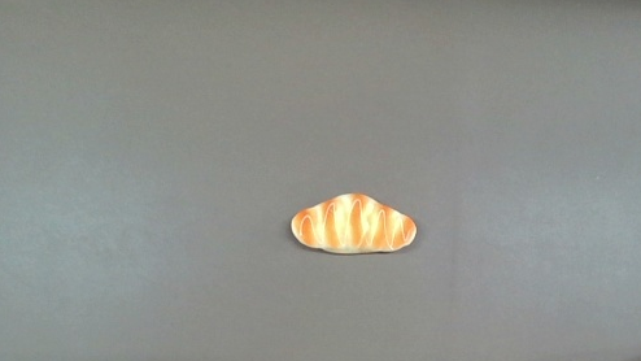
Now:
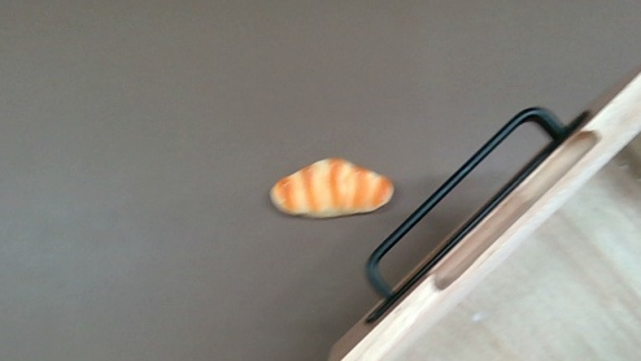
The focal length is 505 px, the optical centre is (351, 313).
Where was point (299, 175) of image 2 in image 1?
[320, 209]
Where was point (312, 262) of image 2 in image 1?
[326, 299]
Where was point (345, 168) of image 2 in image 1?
[369, 205]
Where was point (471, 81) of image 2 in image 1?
[508, 123]
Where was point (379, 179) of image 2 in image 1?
[403, 220]
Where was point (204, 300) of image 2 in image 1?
[211, 329]
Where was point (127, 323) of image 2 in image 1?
[130, 347]
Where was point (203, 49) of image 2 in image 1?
[231, 71]
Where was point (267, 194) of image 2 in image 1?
[286, 225]
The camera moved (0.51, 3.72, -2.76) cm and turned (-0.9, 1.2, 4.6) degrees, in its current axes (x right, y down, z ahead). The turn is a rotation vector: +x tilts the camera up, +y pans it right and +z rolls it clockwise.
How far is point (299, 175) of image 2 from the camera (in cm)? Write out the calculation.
Match in image 1: (320, 209)
Lens distortion: small
Corrected for the turn = (320, 209) rotated by (0.9, -1.2, -4.6) degrees = (301, 204)
Shift in y = 204 - 175 = 29 px
Pixels from centre = 204 - 313 = -109 px
Depth = (focal length · move down - pixels from centre · move ahead) / shift = (505 · 3.72 - (-109) · (-2.76)) / 29 = (1878.6 - 300.84) / 29 = 1577.76 / 29 = 54.4 cm
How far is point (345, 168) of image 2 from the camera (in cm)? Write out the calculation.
Match in image 1: (369, 205)
Lens distortion: small
Corrected for the turn = (369, 205) rotated by (0.9, -1.2, -4.6) degrees = (349, 196)
Shift in y = 196 - 168 = 28 px
Pixels from centre = 196 - 313 = -117 px
Depth = (focal length · move down - pixels from centre · move ahead) / shift = (505 · 3.72 - (-117) · (-2.76)) / 28 = (1878.6 - 322.92) / 28 = 1555.68 / 28 = 55.6 cm
